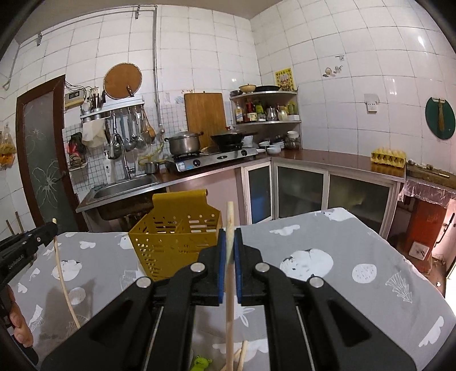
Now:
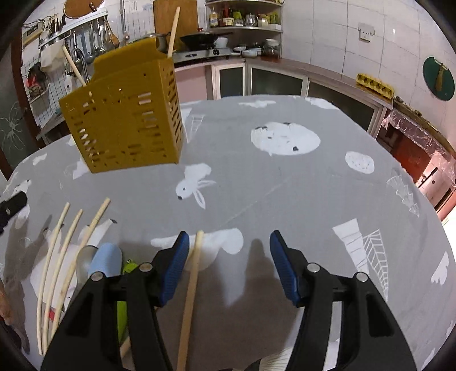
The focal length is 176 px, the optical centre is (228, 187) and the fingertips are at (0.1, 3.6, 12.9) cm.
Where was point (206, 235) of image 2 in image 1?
[249, 342]
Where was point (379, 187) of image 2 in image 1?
[378, 291]
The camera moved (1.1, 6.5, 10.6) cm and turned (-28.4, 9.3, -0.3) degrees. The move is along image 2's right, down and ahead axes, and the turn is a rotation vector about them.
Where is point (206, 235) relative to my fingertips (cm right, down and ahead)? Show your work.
Match in image 1: (249, 342)
Lens distortion: too large to triangulate
Depth by eye ≈ 14.8 cm
Right of the camera ≈ -1.9 cm
Down from the camera ≈ 4.2 cm
From the fingertips = (right, down, depth) − fingertips = (-1.9, 4.2, 14.8) − (0.1, 3.6, 12.9) = (-2.0, 0.6, 1.9) cm
Between the fingers? no
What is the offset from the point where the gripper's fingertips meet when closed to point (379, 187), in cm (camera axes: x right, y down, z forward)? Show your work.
Match in image 1: (378, 291)
Lens distortion: too large to triangulate
Depth by eye ≈ 17.7 cm
Right of the camera ≈ 20.9 cm
Down from the camera ≈ 0.1 cm
From the fingertips = (right, down, depth) − fingertips = (20.9, 0.1, 17.7) − (0.1, 3.6, 12.9) = (20.8, -3.5, 4.8) cm
Between the fingers? no
